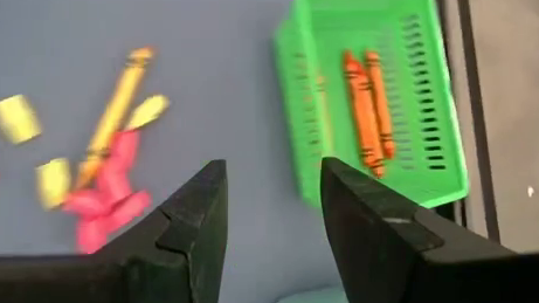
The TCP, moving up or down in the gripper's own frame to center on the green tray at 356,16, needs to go 26 millimetres up.
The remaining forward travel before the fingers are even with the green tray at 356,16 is 198 millimetres.
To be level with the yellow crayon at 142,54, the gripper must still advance 142 millimetres.
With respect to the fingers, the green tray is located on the right.
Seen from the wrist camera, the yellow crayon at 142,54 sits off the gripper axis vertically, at 9 millimetres up.
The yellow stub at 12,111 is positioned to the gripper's left.
